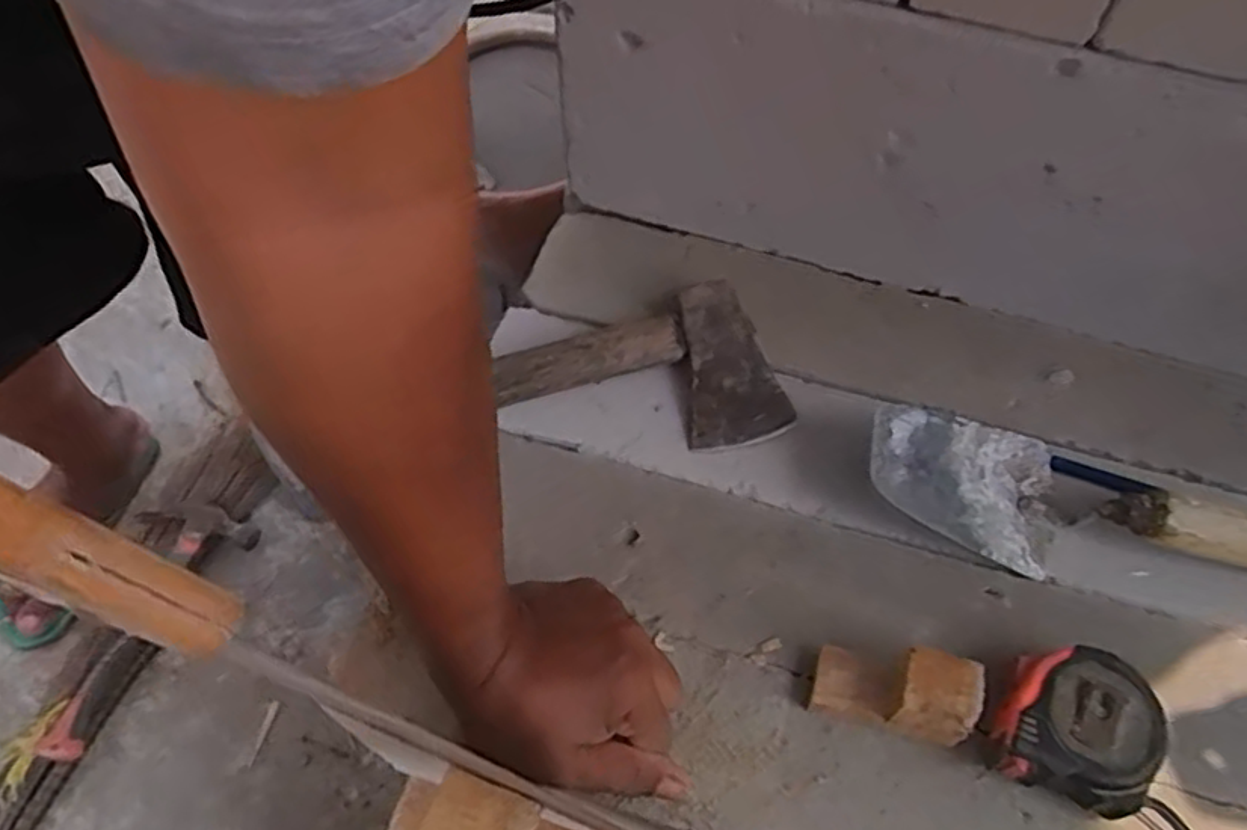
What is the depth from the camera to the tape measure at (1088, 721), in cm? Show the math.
Edges: (1003, 691), (1165, 759)
True size parallel to the image plane ≈ 9.4 cm
Size in pixels = √((1165 − 1003)² + (759 − 691)²) = 176 px
Focal length ≈ 870 px
Distance = focal length × true size / size in pixels = 870 × 9.4 / 176 = 46.5 cm
